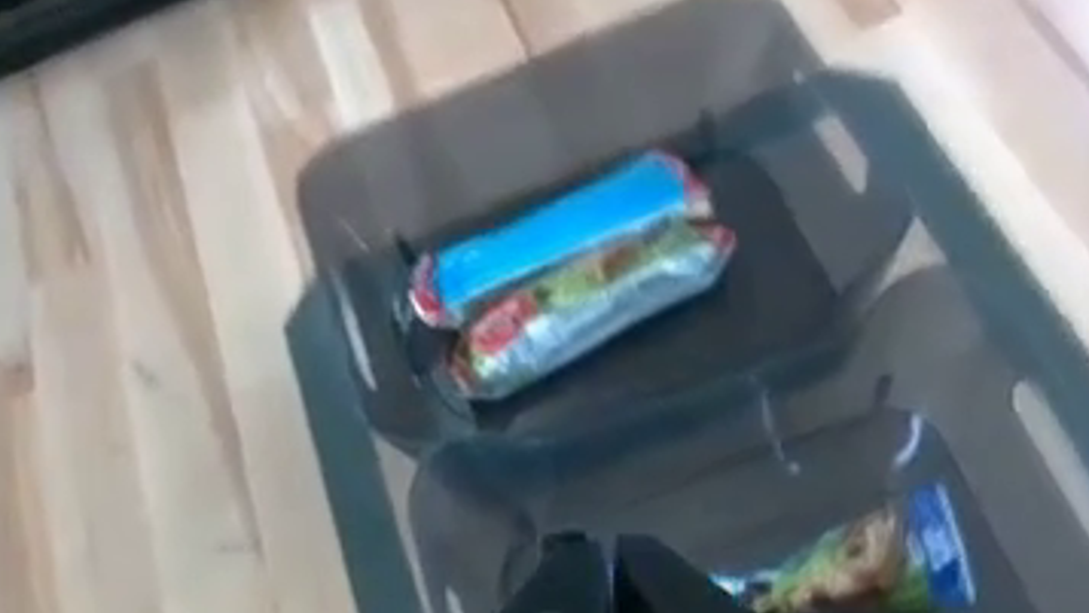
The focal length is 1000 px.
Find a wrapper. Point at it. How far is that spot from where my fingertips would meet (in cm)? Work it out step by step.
Where the fingertips would meet: pixel (629, 587), depth ≈ 10.9 cm
Wrapper: pixel (648, 193), depth ≈ 41.6 cm
Forward = object depth - fingertip depth = 41.6 - 10.9 = 30.7 cm
Right of the fingertips ≈ 3.8 cm
Down from the fingertips ≈ -11.2 cm
Straight-line distance = √(forward² + right² + down²) = √(30.7² + 3.8² + (-11.2)²) = 32.9 cm
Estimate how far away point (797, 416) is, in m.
0.378
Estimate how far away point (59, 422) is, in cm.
45.1
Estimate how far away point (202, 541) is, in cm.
41.1
